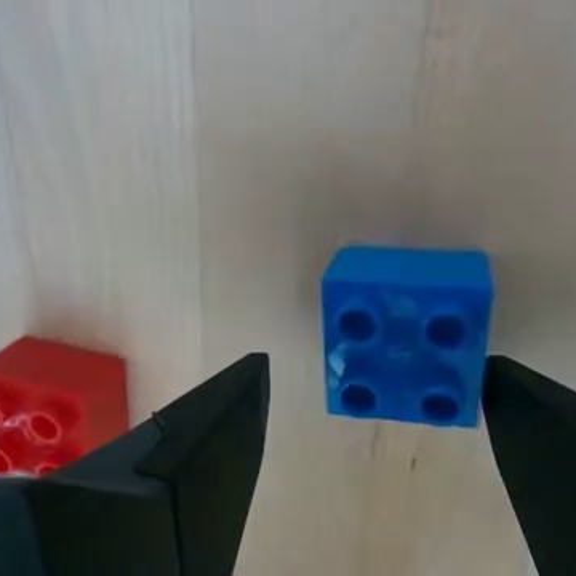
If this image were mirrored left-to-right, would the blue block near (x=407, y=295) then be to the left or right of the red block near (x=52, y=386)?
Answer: Left
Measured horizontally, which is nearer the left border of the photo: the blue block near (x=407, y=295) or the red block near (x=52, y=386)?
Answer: The red block
